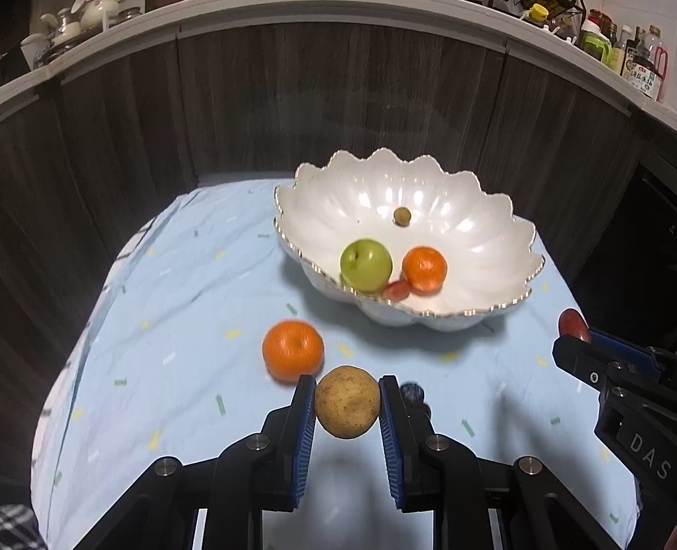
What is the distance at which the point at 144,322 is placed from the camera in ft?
0.84

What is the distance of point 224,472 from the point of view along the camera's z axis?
57 millimetres

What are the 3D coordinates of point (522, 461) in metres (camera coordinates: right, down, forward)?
(0.046, 0.045, 0.057)

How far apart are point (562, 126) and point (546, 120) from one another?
4.5 centimetres

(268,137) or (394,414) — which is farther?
(268,137)

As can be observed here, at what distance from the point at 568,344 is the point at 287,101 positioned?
0.55m

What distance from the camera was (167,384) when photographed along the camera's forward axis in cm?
21.4

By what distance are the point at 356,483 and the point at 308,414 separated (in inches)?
5.19

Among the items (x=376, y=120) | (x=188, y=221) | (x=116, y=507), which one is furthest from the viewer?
(x=376, y=120)

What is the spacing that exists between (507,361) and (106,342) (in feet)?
1.25

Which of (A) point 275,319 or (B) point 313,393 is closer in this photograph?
(B) point 313,393

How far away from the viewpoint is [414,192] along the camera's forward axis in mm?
401

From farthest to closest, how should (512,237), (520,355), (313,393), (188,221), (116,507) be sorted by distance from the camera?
(188,221) > (512,237) > (520,355) > (313,393) > (116,507)

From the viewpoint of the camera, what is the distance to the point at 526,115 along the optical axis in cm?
46.2

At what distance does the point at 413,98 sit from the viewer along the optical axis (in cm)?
48.1

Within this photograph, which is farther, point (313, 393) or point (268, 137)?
point (268, 137)

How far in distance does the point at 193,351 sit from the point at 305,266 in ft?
0.40

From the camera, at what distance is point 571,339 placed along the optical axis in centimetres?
12.3

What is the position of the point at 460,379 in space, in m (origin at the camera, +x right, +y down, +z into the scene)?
(0.103, 0.087, 0.235)

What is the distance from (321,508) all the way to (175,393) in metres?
0.14

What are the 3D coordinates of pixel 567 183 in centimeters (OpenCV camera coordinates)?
(51.5, -22.5, 54.3)

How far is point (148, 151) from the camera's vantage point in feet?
1.79

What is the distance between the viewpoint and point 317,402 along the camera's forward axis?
101mm
